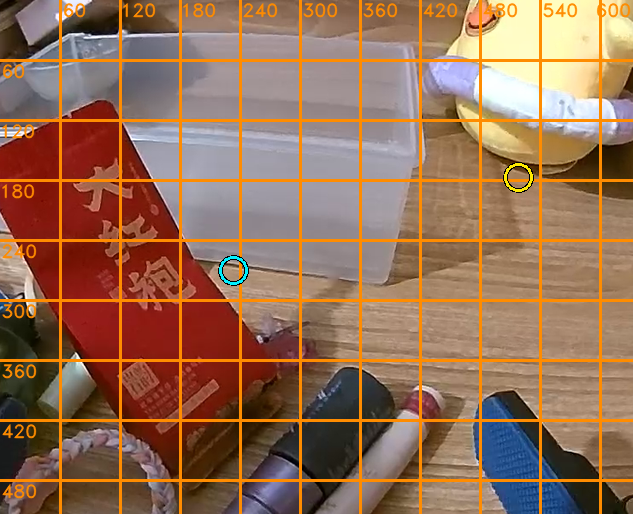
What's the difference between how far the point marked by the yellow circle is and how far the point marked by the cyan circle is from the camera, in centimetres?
8.4
